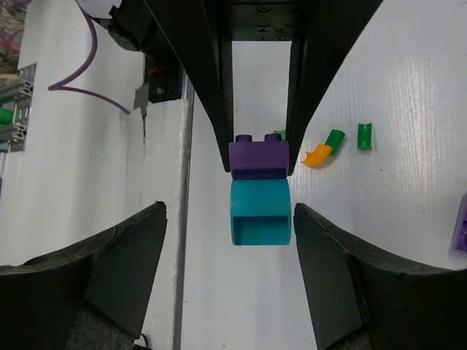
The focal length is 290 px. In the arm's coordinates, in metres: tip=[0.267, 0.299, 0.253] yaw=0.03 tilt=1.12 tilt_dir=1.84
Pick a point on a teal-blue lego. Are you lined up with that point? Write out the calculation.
Teal-blue lego: pixel (260, 202)
Going straight down, the gripper lands at: (230, 209)
Offset right in the image ≈ 0.014 m
Offset up in the image ≈ 0.004 m
Image right, in the arm's axes = (cos(yaw), sin(yaw)) = (cos(0.03), sin(0.03)) = (1.000, 0.030)
Image up, in the arm's axes = (-sin(yaw), cos(yaw)) = (-0.030, 1.000)
Move = offset right * image right + offset up * image up = 0.014 * (1.000, 0.030) + 0.004 * (-0.030, 1.000) = (0.014, 0.004) m
Target = tip + move = (0.267, 0.299) + (0.014, 0.004) = (0.281, 0.303) m
Length of the move = sqrt(0.014^2 + 0.004^2) = 0.015 m
Lined up (within 0.02 m)? 0.015 < 0.02, so yes
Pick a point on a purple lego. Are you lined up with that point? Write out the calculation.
Purple lego: pixel (260, 160)
Going straight down, the gripper lands at: (230, 209)
Offset right in the image ≈ 0.015 m
Offset up in the image ≈ 0.026 m
Image right, in the arm's axes = (cos(yaw), sin(yaw)) = (cos(0.03), sin(0.03)) = (1.000, 0.030)
Image up, in the arm's axes = (-sin(yaw), cos(yaw)) = (-0.030, 1.000)
Move = offset right * image right + offset up * image up = 0.015 * (1.000, 0.030) + 0.026 * (-0.030, 1.000) = (0.014, 0.026) m
Target = tip + move = (0.267, 0.299) + (0.014, 0.026) = (0.281, 0.325) m
Length of the move = sqrt(0.014^2 + 0.026^2) = 0.030 m
Lined up (within 0.02 m)? 0.030 >= 0.02, so no
